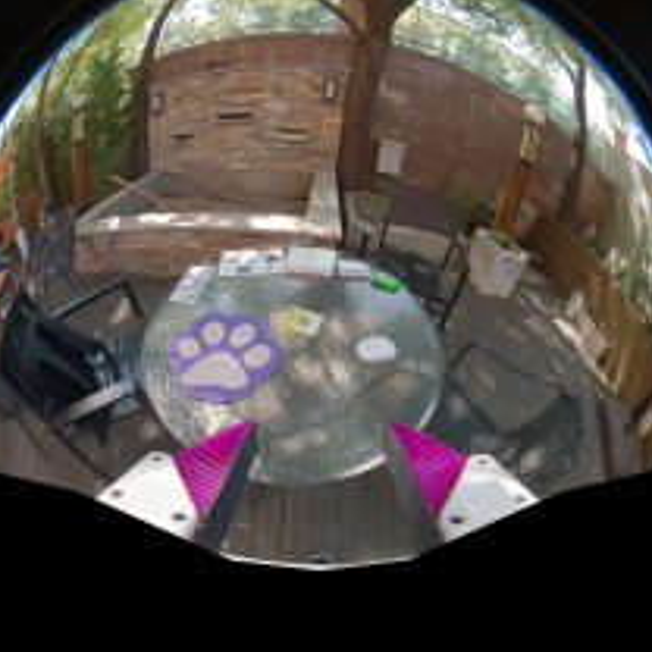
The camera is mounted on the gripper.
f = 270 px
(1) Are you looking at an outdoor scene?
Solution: Yes, it's outdoors.
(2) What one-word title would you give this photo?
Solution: Patio
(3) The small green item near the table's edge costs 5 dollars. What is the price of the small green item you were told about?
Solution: The small green item costs 5 dollars.
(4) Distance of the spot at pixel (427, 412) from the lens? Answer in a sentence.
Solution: The spot at pixel (427, 412) is at a depth of 55.8cm.
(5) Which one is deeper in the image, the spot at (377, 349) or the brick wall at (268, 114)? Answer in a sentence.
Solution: Of the brick wall at (268, 114) and the spot at (377, 349), the more distant from the viewpoint is the brick wall.
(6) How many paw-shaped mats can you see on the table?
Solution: There is one paw-shaped mat on the table.
